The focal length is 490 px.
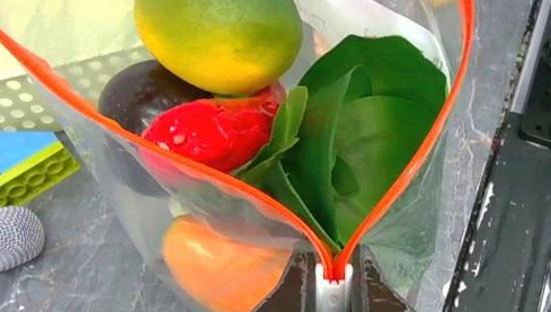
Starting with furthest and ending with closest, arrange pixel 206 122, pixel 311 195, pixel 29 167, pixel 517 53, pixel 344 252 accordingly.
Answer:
pixel 517 53, pixel 29 167, pixel 311 195, pixel 206 122, pixel 344 252

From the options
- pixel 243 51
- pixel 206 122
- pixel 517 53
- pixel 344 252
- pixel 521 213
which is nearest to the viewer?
pixel 344 252

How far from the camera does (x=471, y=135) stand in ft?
1.339

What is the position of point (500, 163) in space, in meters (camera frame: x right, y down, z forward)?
(0.190, 0.006, 0.389)

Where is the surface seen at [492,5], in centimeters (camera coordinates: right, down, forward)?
(22.3, -15.6, 48.6)

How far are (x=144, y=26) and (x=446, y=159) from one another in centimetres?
27.7

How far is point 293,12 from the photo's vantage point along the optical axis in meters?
0.213

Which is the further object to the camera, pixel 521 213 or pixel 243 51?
pixel 521 213

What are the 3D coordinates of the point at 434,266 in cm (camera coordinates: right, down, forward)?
(12.0, 8.3, 35.0)

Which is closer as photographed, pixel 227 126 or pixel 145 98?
pixel 227 126

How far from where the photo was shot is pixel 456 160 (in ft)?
1.303

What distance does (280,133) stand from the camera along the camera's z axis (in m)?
0.179

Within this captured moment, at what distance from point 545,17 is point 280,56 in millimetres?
383

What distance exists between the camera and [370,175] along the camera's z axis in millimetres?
178

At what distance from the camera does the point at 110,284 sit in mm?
375

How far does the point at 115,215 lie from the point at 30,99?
0.109m

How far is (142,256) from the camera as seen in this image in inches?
14.92

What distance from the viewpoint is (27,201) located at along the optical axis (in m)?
0.419

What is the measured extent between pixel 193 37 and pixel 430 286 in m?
0.250

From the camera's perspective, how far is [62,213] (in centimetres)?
41.1

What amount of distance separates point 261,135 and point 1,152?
0.309m

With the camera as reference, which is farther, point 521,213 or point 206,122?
point 521,213

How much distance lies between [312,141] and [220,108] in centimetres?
3.6
